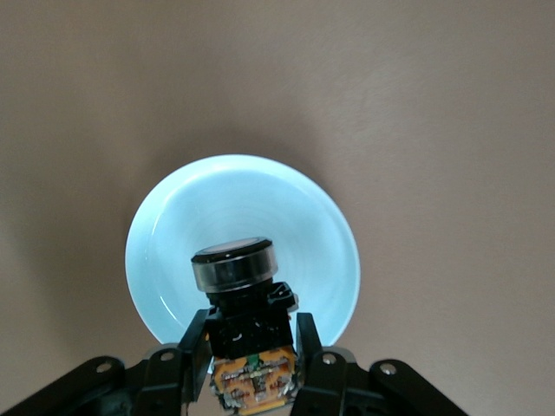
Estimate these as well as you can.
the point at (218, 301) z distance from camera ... 5.7 in
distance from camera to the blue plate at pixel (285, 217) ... 10.1 in
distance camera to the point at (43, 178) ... 10.9 in
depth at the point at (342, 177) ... 10.0 in
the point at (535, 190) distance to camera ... 9.5 in
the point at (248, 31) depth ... 9.4 in
